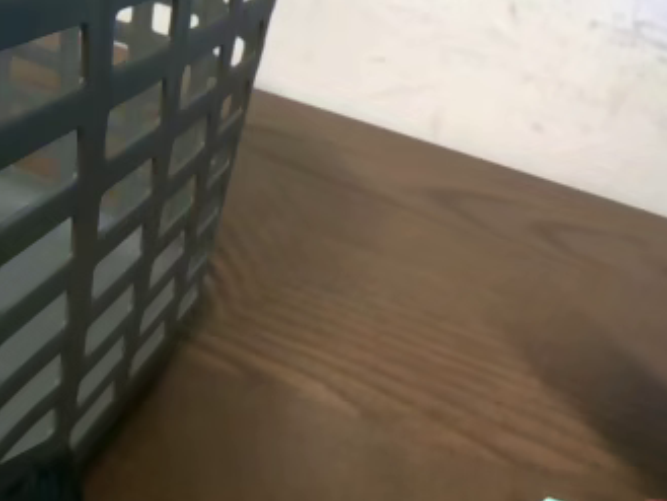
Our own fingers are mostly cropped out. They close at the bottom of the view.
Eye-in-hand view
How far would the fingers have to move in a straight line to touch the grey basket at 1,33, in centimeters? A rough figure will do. 10 cm
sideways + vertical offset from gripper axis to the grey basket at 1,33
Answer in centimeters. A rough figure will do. 6 cm to the left, then 6 cm up
